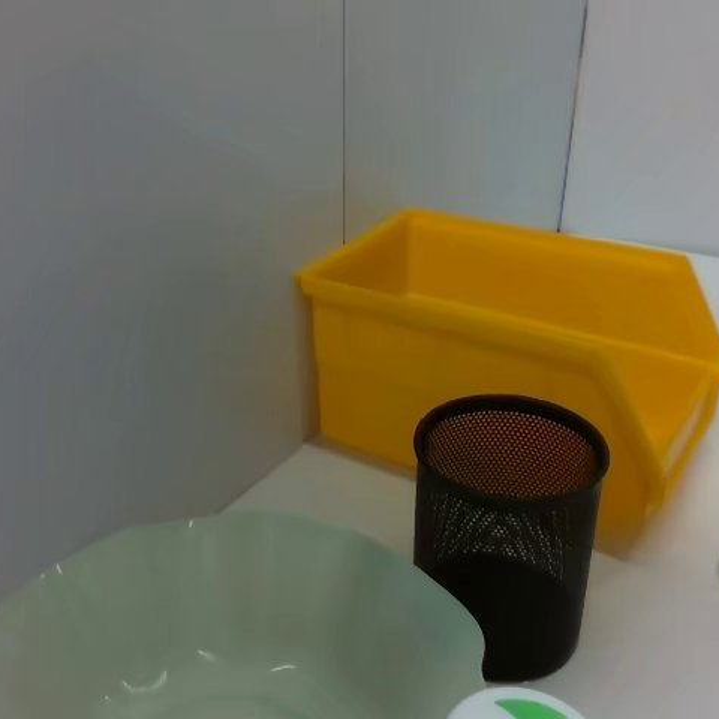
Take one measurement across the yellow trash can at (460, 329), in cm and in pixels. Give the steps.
Physical size: about 25.0 cm
Endpoints: (309, 268), (706, 428)
Size in pixels = sqrt((706 - 309)^2 + (428 - 268)^2) = 428 px
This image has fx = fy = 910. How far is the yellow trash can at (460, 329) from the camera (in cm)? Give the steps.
Depth = focal length * physical size / size in pixels = 910 * 25.0 / 428 = 53.2 cm
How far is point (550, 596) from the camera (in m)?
0.398
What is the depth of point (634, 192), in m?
0.861
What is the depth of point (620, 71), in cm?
82.1
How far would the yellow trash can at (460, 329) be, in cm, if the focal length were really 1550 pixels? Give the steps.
Depth = focal length * physical size / size in pixels = 1550 * 25.0 / 428 = 90.5 cm
